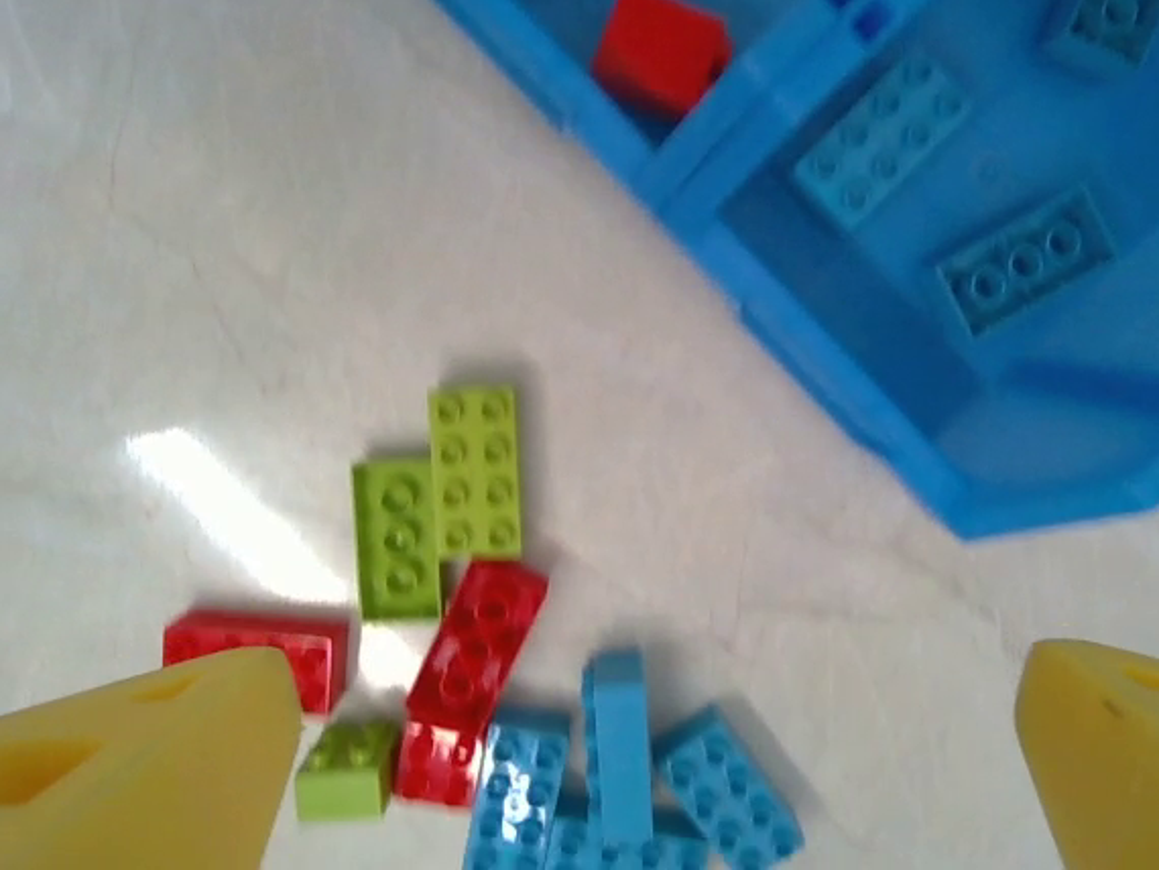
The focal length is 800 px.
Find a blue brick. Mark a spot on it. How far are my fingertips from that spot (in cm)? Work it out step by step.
Where the fingertips would meet: pixel (654, 686), depth ≈ 9.3 cm
Blue brick: pixel (706, 767), depth ≈ 31.2 cm
Forward = object depth − fingertip depth = 31.2 − 9.3 = 21.9 cm
Right of the fingertips ≈ 2.4 cm
Down from the fingertips ≈ 11.5 cm
Straight-line distance = √(forward² + right² + down²) = √(21.9² + 2.4² + 11.5²) = 24.9 cm
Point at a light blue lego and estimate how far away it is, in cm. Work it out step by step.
Location: (525, 747)
Edge pixels: (479, 784), (557, 799)
Apparent size = √((557 − 479)² + (799 − 784)²) = 79 px
Physical size ≈ 3.1 cm
Distance = focal length × physical size / apparent size = 800 × 3.1 / 79 = 31.4 cm
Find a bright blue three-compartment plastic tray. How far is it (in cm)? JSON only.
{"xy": [1038, 301], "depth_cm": 29.5}
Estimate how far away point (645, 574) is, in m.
0.32
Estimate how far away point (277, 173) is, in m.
0.30
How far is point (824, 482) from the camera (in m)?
0.32
